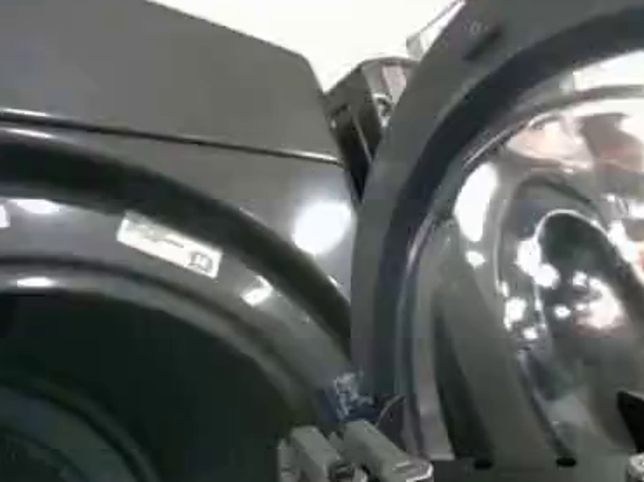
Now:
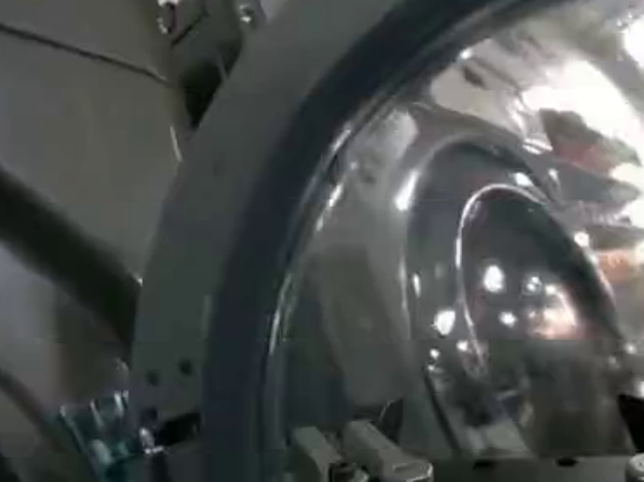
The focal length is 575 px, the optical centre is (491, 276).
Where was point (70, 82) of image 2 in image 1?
[297, 183]
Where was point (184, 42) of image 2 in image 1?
[331, 126]
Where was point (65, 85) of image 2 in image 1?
[295, 186]
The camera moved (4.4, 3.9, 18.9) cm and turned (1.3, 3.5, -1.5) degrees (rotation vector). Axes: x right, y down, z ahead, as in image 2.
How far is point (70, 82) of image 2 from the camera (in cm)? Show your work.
Match in image 1: (297, 183)
Lens distortion: small
With the camera's turn undone = (297, 183) rotated by (-1.3, -3.5, 1.5) degrees = (260, 189)
Shift in x = 260 - 70 = 190 px
Pixels from centre = 260 - 491 = -231 px
Depth = (focal length * move right - pixels from centre * move ahead) / shift = (575 * 4.4 - (-231) * 18.9) / 190 = (2530 - (-4365.9)) / 190 = 6895.9 / 190 = 36.3 cm
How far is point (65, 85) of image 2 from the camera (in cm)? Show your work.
Match in image 1: (295, 186)
Lens distortion: small
With the camera's turn undone = (295, 186) rotated by (-1.3, -3.5, 1.5) degrees = (258, 192)
Shift in x = 258 - 65 = 193 px
Pixels from centre = 258 - 491 = -233 px
Depth = (focal length * move right - pixels from centre * move ahead) / shift = (575 * 4.4 - (-233) * 18.9) / 193 = (2530 - (-4403.7)) / 193 = 6933.7 / 193 = 35.9 cm
